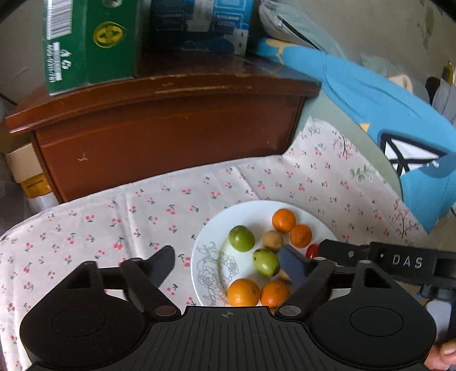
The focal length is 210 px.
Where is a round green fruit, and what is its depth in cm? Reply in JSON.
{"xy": [241, 238], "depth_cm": 24.7}
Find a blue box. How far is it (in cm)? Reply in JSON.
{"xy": [199, 25], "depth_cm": 36.1}
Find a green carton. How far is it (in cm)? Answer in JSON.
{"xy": [85, 42], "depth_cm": 14.1}
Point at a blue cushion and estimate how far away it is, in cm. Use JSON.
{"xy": [384, 114], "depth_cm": 23.7}
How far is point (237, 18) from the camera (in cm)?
34.9
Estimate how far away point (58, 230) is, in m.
0.234
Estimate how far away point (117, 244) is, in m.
0.243
